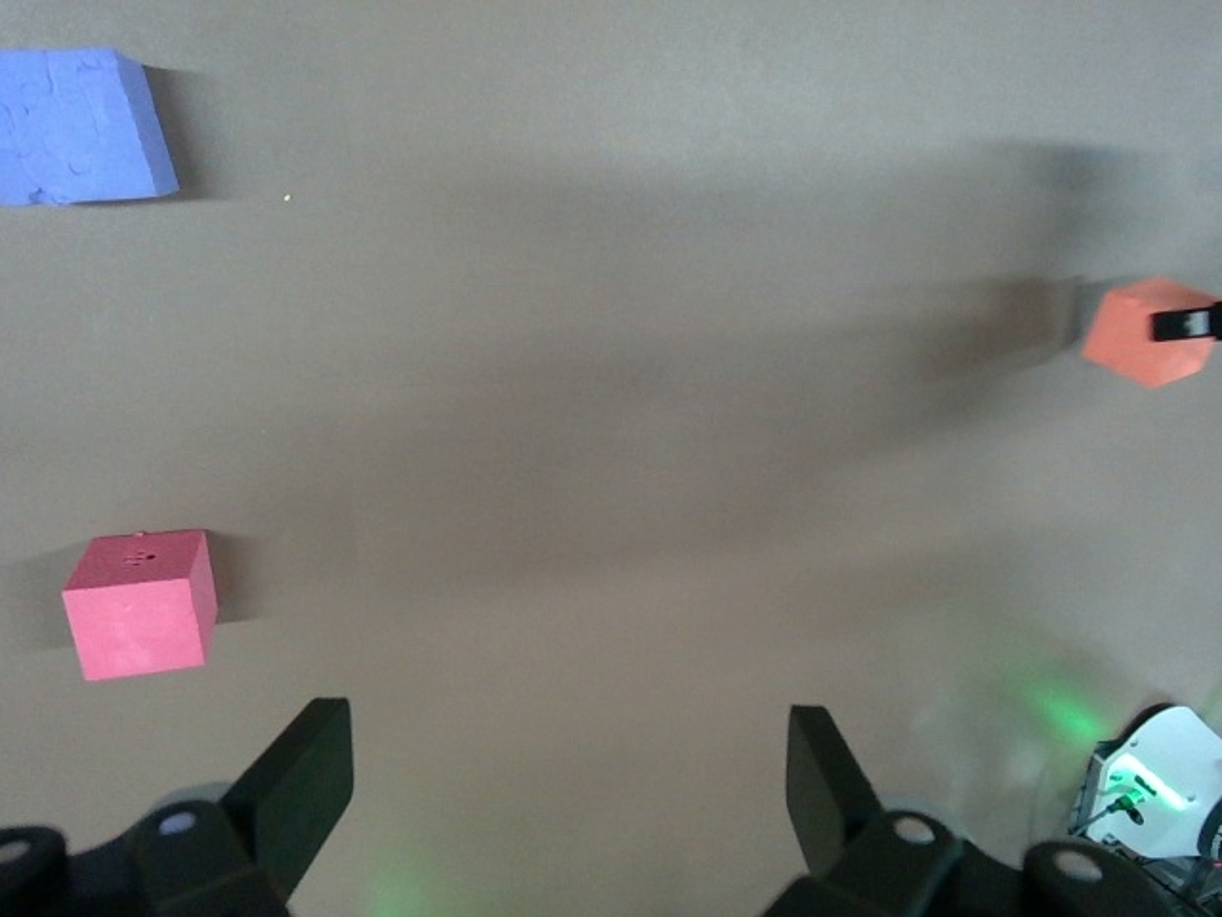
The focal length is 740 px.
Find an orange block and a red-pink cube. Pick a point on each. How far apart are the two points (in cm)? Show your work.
Orange block: at (1140, 331), depth ≈ 57.3 cm
Red-pink cube: at (140, 604), depth ≈ 40.3 cm
Offset in the image plane ≈ 69.5 cm
Depth offset = 57.3 − 40.3 = 17.0 cm
Straight-line distance = √(offset in the image plane² + depth offset²) = √(69.5² + 17.0²) = 71.5 cm
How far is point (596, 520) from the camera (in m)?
0.549
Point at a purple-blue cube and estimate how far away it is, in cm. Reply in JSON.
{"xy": [77, 123], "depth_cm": 31.6}
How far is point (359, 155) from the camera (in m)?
0.409
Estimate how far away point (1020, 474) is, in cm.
69.2
